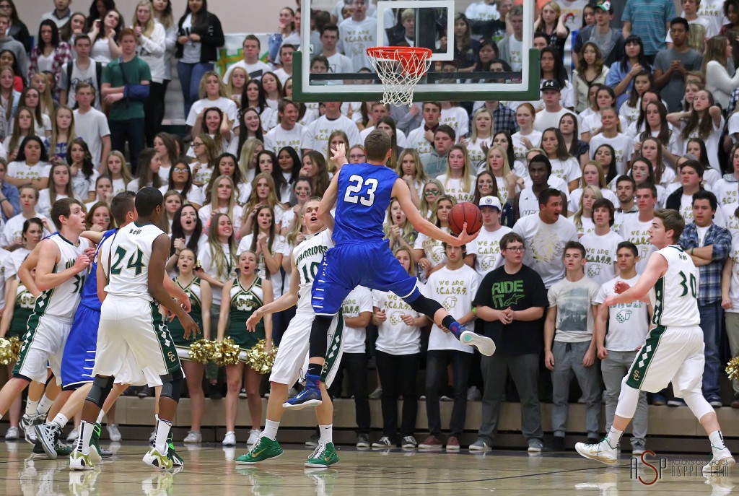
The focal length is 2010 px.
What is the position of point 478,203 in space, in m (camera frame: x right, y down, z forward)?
(1.29, -0.53, 23.80)

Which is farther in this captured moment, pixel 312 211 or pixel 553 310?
pixel 553 310

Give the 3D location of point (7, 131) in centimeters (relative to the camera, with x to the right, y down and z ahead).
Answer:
(-561, -181, 3112)

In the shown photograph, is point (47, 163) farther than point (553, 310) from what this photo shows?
Yes

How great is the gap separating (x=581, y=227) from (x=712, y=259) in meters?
2.52

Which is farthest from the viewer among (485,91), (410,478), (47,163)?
(47,163)

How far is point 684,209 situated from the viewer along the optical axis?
22734mm

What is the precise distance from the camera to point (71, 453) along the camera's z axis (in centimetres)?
1695

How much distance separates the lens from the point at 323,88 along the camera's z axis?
21.5m

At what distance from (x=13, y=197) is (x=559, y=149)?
25.5 feet

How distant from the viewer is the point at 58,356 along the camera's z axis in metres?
20.1

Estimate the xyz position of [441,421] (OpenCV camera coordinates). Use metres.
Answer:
(0.83, 2.00, 23.19)

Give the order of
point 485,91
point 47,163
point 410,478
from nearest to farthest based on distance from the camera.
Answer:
1. point 410,478
2. point 485,91
3. point 47,163

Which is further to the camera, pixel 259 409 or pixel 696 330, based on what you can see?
pixel 259 409

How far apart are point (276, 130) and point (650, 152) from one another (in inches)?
250

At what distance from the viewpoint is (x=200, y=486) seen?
45.9 feet

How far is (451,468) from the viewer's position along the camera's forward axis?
1737cm

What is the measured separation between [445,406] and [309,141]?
6.18m

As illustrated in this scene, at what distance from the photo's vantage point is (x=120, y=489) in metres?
13.7

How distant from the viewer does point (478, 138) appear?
1062 inches

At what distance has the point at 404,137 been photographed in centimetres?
2791

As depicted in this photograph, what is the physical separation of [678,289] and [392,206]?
7.32 meters

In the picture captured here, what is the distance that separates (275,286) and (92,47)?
33.8 feet
